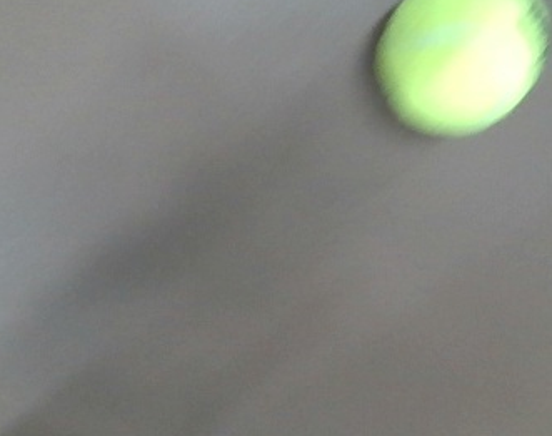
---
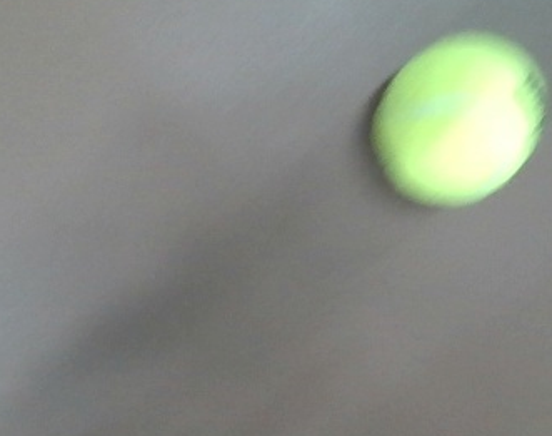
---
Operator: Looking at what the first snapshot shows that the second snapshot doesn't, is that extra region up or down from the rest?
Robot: Down.
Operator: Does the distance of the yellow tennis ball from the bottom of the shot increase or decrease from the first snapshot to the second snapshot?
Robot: Decrease.
